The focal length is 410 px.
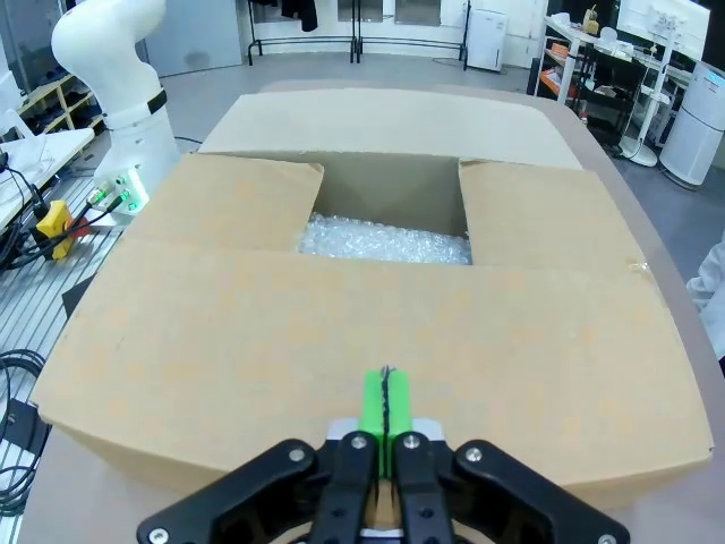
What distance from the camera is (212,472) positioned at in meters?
0.139

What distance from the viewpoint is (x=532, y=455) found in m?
0.144

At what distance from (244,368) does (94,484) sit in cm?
18.6

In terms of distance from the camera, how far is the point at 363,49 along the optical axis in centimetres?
350.9

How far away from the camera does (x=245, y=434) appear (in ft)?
0.475

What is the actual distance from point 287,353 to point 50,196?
0.898m

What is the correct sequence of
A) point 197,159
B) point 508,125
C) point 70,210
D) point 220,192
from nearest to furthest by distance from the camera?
point 220,192 → point 197,159 → point 508,125 → point 70,210

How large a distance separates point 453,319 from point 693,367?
28.1 cm

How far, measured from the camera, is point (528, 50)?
3.344 metres

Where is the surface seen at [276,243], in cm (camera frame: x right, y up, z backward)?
(-5.3, 2.4, -24.6)

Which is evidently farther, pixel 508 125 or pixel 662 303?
pixel 508 125

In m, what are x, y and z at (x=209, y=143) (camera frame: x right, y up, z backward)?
(-0.137, 0.123, -0.328)

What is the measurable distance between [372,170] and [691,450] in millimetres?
299

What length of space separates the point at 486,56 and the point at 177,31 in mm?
2944

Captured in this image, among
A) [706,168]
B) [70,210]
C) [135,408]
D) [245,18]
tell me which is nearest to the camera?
[135,408]

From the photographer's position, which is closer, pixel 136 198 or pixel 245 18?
pixel 136 198

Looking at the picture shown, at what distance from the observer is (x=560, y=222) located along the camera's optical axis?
25.3 centimetres

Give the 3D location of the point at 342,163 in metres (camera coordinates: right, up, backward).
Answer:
(-0.017, 0.097, -0.323)

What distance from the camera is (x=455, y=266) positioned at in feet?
0.729

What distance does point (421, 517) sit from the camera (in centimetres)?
7.4

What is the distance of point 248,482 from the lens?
0.084m

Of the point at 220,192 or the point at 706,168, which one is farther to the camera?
the point at 706,168

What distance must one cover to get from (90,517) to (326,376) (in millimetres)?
218
